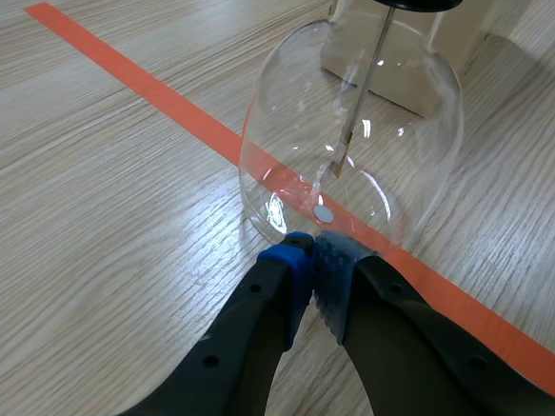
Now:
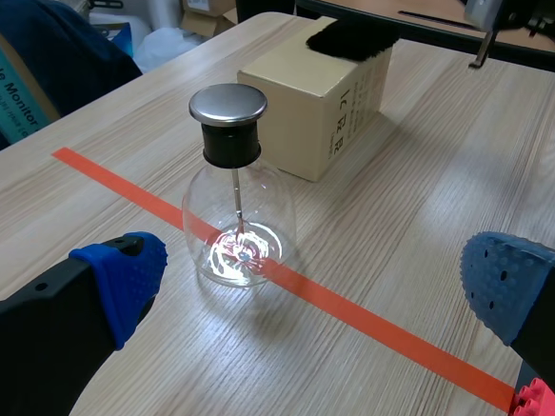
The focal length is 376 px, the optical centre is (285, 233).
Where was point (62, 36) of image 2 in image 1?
out of view
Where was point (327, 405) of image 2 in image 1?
out of view
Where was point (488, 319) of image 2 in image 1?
on the gripper
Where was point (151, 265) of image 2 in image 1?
on the gripper
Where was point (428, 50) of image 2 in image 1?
out of view
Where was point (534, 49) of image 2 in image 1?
out of view
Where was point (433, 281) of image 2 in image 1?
out of view
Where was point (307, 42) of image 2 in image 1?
out of view
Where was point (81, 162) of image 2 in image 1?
[69, 27]
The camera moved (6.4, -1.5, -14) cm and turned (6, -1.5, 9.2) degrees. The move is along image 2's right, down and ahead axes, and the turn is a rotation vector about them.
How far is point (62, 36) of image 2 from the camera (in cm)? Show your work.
In image 1: out of view, so can't triangulate
Depth by eye ≈ 53.1 cm
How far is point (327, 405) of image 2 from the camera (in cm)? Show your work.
In image 1: out of view, so can't triangulate
Depth by eye ≈ 26.0 cm
